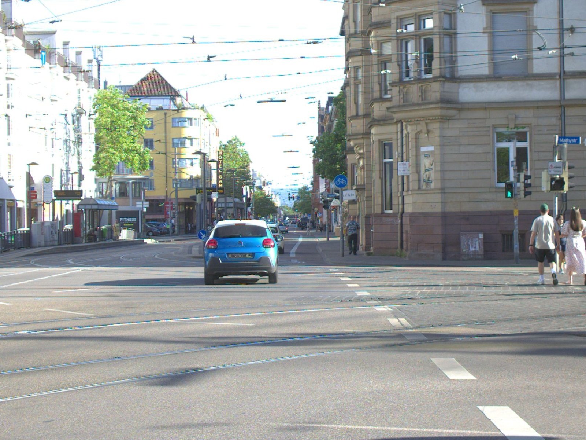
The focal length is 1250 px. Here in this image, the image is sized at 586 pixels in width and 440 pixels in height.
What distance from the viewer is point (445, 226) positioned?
44.4 metres

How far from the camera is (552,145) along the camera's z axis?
44.0 metres

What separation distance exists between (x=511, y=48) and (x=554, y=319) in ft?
88.5

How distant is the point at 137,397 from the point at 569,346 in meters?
6.00

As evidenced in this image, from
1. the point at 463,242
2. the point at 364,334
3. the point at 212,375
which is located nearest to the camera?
the point at 212,375

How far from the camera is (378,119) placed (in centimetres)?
5922

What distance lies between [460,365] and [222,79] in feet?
70.4

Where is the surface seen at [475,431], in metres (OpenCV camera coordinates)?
(1.34, 1.54, 9.21)

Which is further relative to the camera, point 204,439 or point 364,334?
point 364,334

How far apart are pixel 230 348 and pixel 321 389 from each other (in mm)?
3544

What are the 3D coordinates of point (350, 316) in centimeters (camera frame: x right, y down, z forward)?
(90, 149, 1963)

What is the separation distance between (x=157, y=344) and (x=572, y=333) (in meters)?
5.44

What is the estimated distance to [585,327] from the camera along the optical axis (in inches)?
675

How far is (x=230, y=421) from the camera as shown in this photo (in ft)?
31.3

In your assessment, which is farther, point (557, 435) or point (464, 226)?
point (464, 226)

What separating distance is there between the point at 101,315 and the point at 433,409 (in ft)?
35.8

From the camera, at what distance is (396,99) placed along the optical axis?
5156cm

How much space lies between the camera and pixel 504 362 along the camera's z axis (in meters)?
13.1

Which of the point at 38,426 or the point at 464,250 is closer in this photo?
the point at 38,426

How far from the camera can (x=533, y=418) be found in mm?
9661

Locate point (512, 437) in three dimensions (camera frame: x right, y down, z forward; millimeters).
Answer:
(1569, 1540, 8977)

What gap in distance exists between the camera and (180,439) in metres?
8.85

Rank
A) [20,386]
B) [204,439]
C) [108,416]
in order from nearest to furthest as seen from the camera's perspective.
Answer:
[204,439] < [108,416] < [20,386]
